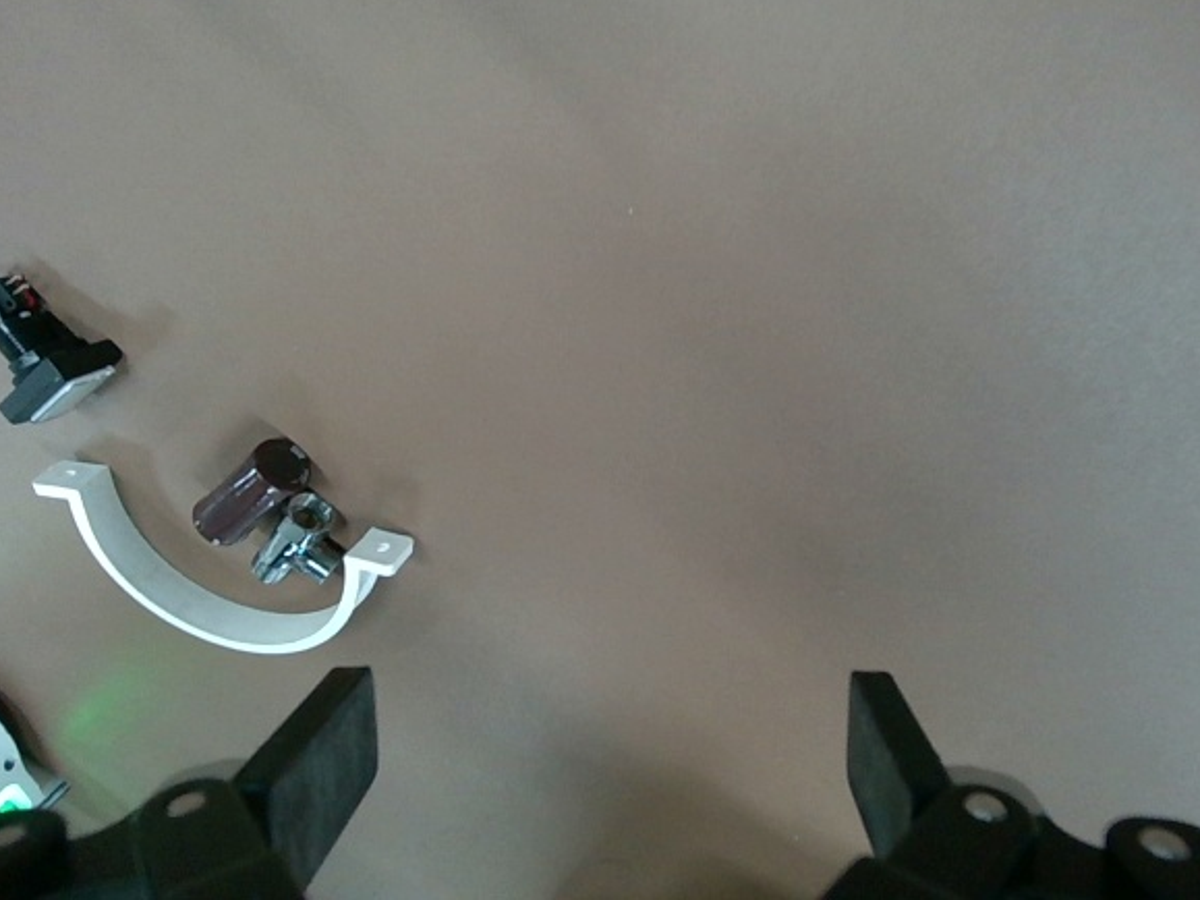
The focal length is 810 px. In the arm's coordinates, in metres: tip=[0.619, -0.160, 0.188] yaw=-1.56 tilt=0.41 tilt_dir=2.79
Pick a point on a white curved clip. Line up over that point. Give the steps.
White curved clip: pixel (206, 614)
Spot straight below the gripper: (705, 348)
Offset right in the picture ~ -0.280 m
Offset up in the picture ~ -0.170 m
Picture right, in the arm's axes = (cos(yaw), sin(yaw)) = (cos(-1.56), sin(-1.56)) = (0.011, -1.000)
Picture up, in the arm's axes = (-sin(yaw), cos(yaw)) = (1.000, 0.011)
Move = offset right * picture right + offset up * picture up = -0.280 * (0.011, -1.000) + (-0.170) * (1.000, 0.011) = (-0.173, 0.278) m
Goal = tip + move = (0.619, -0.160) + (-0.173, 0.278) = (0.446, 0.118) m
Length of the move = sqrt((-0.173)**2 + 0.278**2) = 0.327 m
Already lined up (within 0.02 m)? 0.327 >= 0.02, so no
